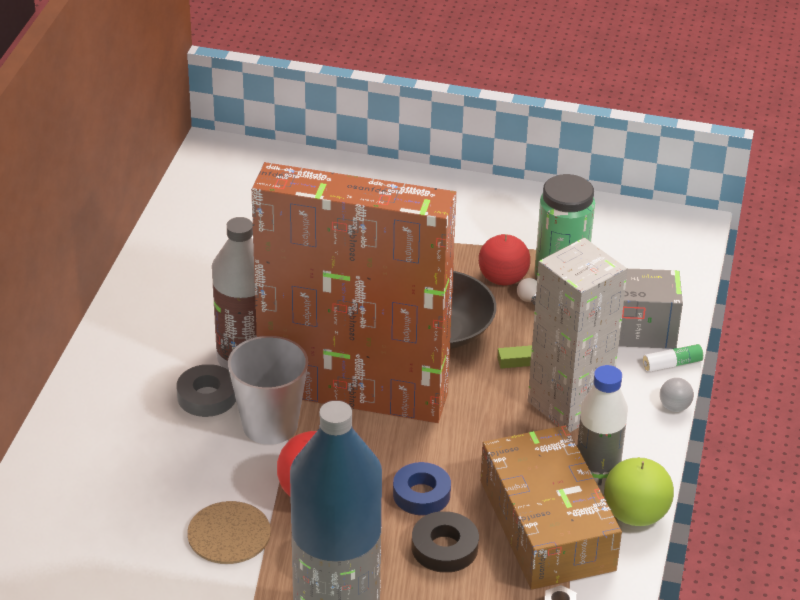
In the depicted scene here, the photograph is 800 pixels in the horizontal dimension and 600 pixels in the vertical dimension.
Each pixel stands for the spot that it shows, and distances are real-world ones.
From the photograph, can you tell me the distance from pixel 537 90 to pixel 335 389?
2.21m

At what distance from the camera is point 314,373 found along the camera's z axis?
229.1cm

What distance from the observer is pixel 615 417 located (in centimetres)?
214.4

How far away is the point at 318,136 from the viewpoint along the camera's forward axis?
2702 mm

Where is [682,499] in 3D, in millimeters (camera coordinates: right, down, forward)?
(419, 296, 2963)

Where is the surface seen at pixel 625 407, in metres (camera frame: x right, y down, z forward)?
(0.243, 0.116, 2.153)

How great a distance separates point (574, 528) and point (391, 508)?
0.22 meters

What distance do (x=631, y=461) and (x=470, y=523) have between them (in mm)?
187

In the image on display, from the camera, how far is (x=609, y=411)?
7.021ft

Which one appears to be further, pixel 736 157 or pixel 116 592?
pixel 736 157

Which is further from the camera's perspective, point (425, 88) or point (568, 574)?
point (425, 88)

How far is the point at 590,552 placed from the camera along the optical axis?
209.4cm

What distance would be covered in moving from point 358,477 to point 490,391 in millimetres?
492

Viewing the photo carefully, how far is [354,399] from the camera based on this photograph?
2.30m

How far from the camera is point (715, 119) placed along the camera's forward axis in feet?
14.19

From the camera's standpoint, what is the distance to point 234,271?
89.31 inches

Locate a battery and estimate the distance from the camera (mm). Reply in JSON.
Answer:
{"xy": [673, 357], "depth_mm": 2367}

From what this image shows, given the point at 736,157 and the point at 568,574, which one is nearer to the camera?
the point at 568,574
